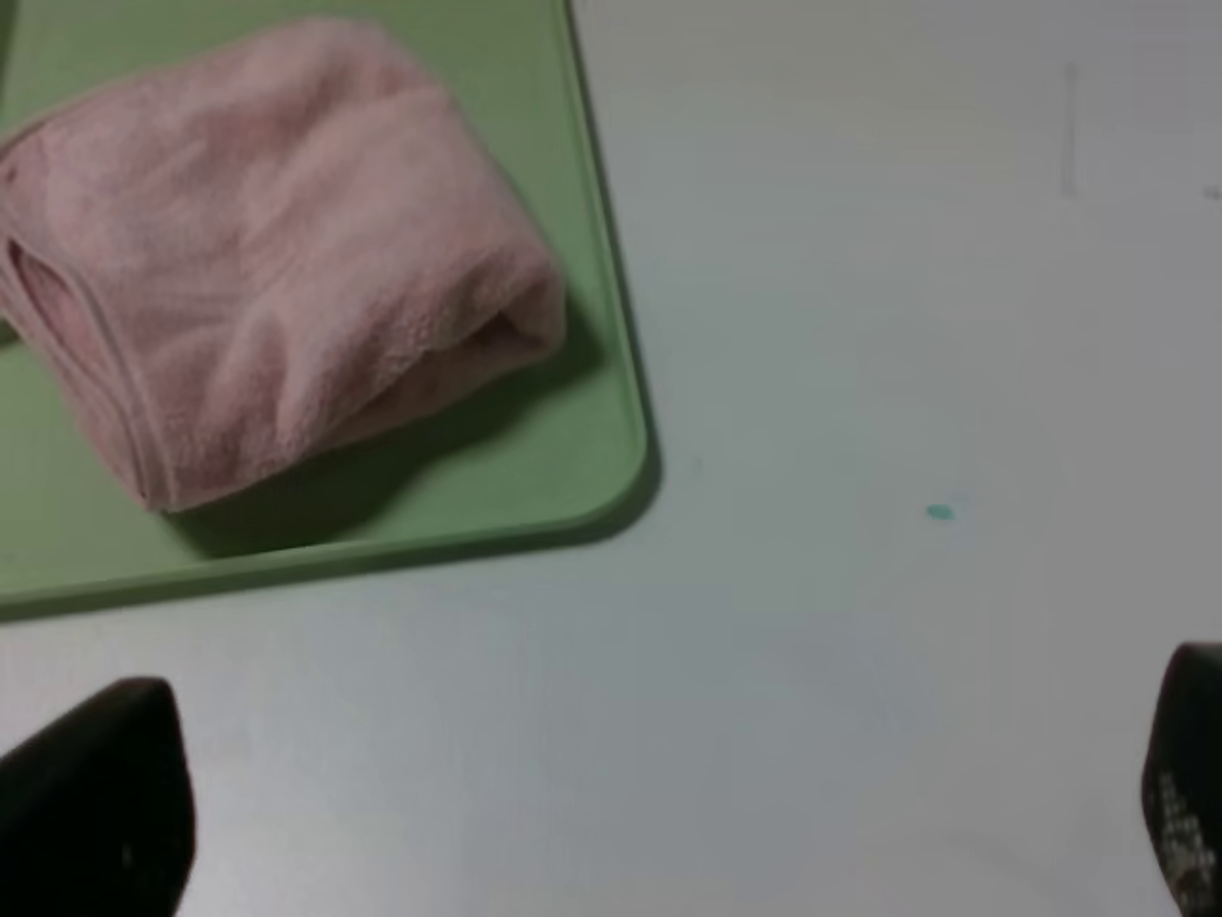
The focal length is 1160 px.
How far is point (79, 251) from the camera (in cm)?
38.9
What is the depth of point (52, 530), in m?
0.41
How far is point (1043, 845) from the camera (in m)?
0.34
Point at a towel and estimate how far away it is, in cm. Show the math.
Location: (270, 253)
Edges: (188, 64), (341, 445)
Size in pixels = sqrt((341 - 188)^2 + (445 - 64)^2) = 411 px
Physical size ≈ 15.5 cm
Depth = focal length * physical size / size in pixels = 1160 * 15.5 / 411 = 43.7 cm
